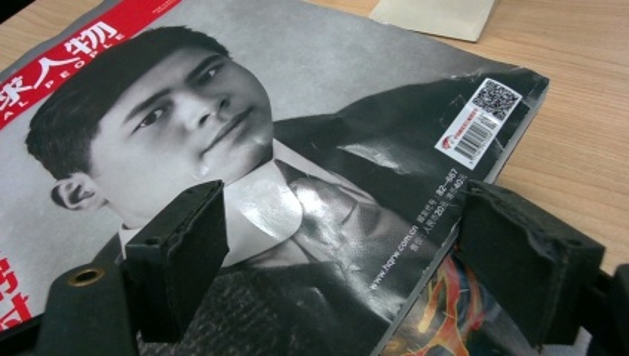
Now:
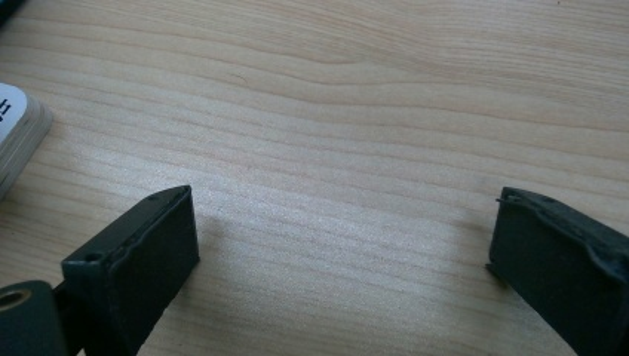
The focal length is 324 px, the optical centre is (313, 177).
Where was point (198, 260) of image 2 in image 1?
on the gripper
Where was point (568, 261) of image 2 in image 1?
on the gripper
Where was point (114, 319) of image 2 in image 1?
on the gripper
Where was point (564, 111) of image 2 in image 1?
out of view
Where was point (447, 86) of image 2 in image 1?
out of view
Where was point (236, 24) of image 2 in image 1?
out of view
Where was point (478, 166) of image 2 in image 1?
out of view
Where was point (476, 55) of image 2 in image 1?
out of view
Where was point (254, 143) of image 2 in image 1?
out of view
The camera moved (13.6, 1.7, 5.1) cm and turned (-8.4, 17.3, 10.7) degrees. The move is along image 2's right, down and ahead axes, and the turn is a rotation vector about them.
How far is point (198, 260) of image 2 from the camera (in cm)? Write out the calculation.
Match in image 1: it moves with the camera, so can't triangulate
Estimated depth ≈ 9.6 cm
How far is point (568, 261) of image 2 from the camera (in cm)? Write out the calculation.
Match in image 1: it moves with the camera, so can't triangulate
Estimated depth ≈ 6.1 cm
